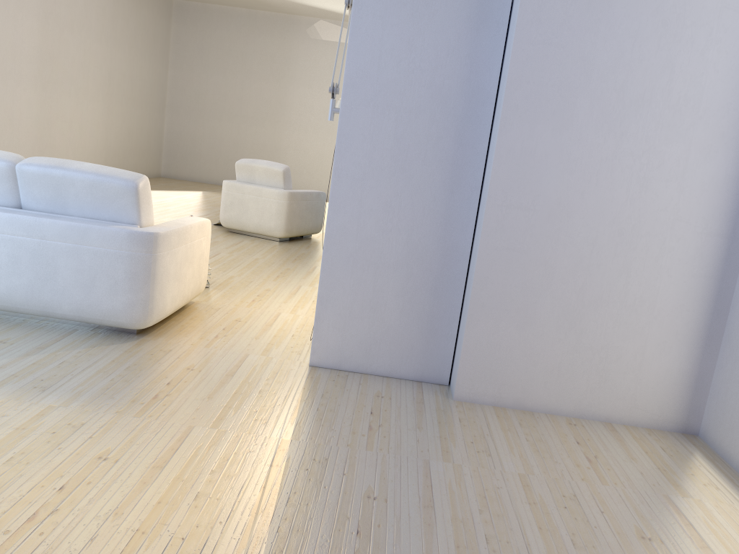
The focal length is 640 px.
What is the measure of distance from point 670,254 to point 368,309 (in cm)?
142

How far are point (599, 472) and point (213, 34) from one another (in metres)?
12.6

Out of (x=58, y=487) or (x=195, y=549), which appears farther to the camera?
(x=58, y=487)

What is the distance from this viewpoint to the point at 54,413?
7.81ft

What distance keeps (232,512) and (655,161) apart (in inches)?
88.4

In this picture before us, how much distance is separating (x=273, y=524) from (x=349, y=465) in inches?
18.4

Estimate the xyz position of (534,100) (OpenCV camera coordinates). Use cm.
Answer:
(72, -77, 279)

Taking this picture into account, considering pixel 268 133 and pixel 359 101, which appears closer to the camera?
pixel 359 101

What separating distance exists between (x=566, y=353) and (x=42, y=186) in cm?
271

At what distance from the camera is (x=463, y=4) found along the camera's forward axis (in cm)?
291

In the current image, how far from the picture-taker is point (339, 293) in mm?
3184

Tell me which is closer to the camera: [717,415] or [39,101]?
[717,415]

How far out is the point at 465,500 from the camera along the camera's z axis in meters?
2.16

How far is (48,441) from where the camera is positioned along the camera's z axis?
7.13 ft

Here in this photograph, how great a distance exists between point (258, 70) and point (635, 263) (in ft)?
37.9

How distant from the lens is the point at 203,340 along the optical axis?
3.43m

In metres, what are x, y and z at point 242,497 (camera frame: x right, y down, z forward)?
(-0.40, 0.69, 2.00)

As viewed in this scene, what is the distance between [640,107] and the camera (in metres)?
2.77

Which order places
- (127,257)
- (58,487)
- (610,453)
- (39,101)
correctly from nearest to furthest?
1. (58,487)
2. (610,453)
3. (127,257)
4. (39,101)

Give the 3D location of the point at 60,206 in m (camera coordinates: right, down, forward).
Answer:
(-1.59, -0.36, 3.29)

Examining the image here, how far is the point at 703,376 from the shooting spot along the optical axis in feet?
9.77

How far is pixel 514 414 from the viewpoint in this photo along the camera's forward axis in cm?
299

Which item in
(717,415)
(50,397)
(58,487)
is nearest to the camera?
(58,487)
